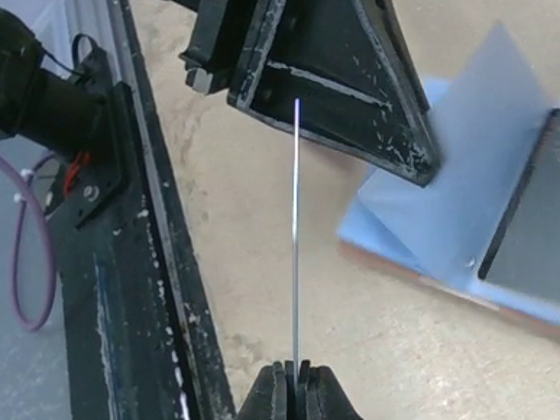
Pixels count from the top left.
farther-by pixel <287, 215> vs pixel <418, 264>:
3.5 inches
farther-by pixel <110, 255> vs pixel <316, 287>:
5.9 inches
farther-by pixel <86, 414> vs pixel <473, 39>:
4.2 inches
